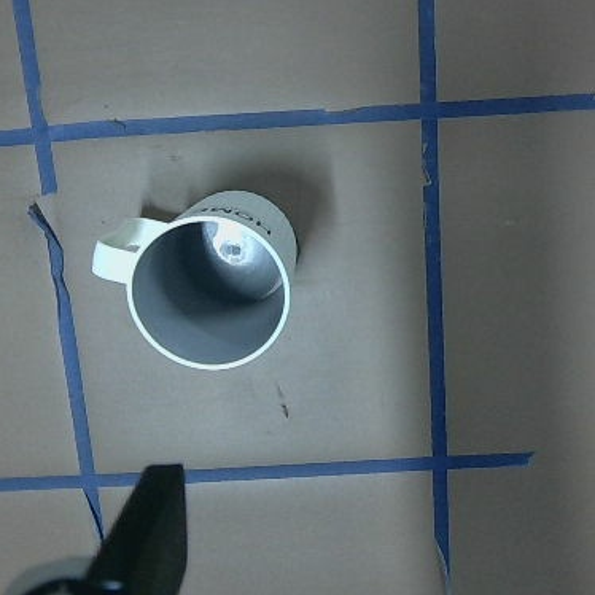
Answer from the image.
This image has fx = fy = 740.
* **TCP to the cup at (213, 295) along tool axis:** 30.8 cm
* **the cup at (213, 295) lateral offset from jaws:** 10.0 cm left
